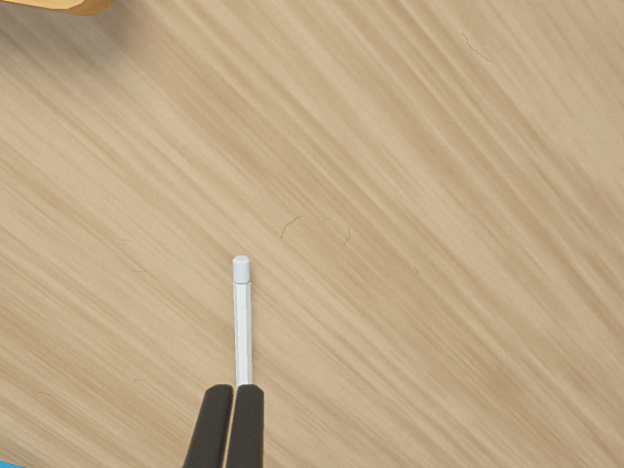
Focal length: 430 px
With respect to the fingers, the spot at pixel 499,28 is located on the right.
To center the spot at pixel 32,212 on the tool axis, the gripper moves 91 millimetres to the left and 11 millimetres up.
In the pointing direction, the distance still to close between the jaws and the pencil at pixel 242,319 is 88 millimetres.
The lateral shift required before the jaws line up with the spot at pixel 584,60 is 116 millimetres to the right.
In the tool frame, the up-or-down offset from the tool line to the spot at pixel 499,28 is 77 millimetres up.
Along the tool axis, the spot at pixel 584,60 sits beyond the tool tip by 91 millimetres.
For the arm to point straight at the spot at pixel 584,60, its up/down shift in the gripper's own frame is 67 millimetres up.
